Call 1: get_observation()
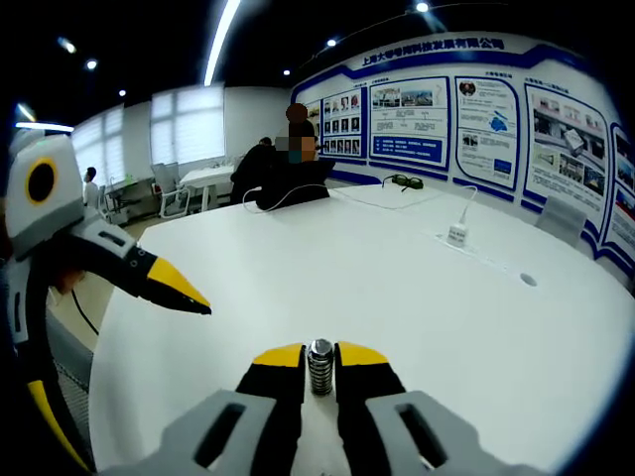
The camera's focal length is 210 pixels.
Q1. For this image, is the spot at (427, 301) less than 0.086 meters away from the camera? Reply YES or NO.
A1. NO

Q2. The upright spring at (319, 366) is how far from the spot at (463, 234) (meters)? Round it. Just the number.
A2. 0.3

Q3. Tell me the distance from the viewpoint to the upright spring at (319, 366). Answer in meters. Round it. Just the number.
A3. 0.1

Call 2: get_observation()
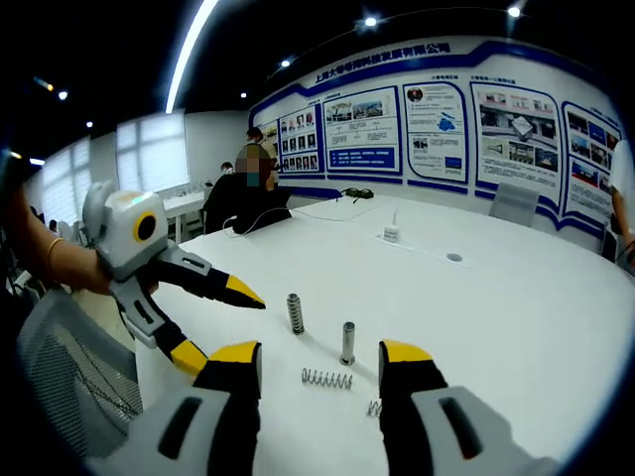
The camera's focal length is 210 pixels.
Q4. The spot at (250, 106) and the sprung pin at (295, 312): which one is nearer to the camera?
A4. sprung pin at (295, 312)

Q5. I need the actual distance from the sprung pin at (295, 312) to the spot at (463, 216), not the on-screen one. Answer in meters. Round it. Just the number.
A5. 0.8

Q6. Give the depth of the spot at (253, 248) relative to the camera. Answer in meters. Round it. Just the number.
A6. 0.5

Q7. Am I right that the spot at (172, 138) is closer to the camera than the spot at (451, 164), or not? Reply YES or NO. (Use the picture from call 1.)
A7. NO

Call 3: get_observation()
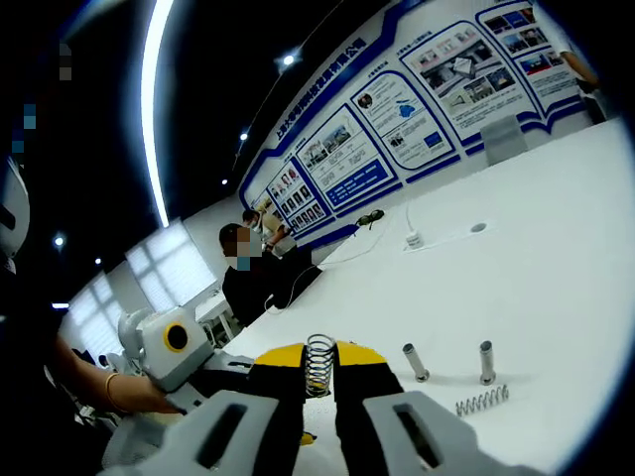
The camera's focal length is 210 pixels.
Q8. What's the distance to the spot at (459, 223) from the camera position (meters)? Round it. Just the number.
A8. 0.5

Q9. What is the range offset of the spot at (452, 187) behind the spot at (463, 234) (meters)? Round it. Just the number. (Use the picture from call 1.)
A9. 1.5

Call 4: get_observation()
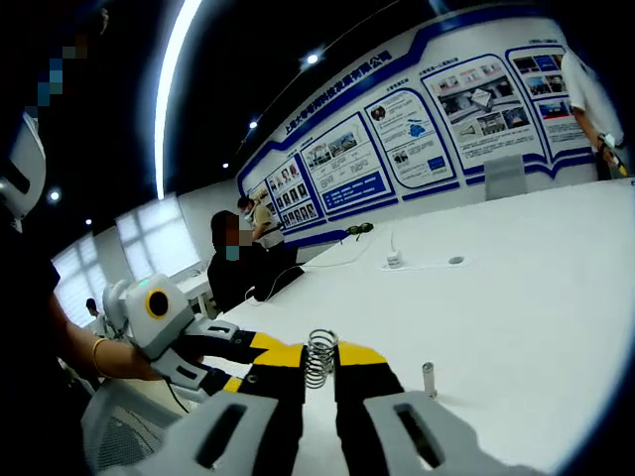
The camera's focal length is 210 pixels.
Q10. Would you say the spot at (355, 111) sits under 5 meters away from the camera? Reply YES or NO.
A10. YES

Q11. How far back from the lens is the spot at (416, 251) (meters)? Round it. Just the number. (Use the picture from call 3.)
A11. 0.5

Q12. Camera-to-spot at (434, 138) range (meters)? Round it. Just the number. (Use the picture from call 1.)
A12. 1.8

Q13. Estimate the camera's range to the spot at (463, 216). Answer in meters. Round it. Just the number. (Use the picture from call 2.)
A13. 0.7

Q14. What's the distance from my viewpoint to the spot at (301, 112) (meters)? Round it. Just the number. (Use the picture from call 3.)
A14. 2.4

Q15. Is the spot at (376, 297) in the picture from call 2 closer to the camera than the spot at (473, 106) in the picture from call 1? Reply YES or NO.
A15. YES

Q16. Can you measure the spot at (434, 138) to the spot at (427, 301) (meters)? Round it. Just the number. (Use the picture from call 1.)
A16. 2.2

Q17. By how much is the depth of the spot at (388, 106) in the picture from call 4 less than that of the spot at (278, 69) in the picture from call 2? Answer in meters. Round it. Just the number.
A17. 0.8

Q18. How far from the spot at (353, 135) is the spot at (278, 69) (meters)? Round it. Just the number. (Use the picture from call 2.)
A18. 2.1

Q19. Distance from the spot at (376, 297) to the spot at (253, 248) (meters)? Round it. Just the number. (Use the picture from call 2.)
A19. 0.4

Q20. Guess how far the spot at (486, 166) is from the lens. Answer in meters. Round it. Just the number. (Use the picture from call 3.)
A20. 1.4

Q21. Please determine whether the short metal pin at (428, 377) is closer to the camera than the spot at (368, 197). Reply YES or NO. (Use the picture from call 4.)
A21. YES

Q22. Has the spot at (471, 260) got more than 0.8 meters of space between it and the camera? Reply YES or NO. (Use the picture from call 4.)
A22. NO

